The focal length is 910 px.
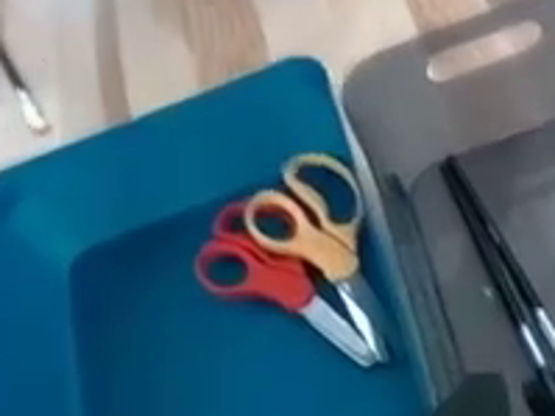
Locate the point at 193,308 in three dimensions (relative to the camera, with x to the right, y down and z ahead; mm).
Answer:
(-40, 52, 479)

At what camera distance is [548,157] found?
1.464 ft

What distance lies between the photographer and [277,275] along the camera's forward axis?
1.489ft

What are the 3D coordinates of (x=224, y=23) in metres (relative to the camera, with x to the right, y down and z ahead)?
(-0.029, -0.113, 0.584)

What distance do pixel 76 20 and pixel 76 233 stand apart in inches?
7.06

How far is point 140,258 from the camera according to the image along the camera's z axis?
50.9 centimetres

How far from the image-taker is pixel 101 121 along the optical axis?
0.576 m

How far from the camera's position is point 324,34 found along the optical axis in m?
0.549

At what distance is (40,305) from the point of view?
489mm

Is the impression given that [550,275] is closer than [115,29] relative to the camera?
Yes

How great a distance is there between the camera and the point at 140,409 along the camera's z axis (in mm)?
458

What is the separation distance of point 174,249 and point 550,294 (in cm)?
20.5

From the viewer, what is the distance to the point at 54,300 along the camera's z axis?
0.501 metres

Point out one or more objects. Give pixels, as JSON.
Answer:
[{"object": "clear tray", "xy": [400, 96]}]

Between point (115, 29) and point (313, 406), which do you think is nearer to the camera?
point (313, 406)

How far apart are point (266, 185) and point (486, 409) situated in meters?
0.414

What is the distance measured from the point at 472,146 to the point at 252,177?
0.395 ft
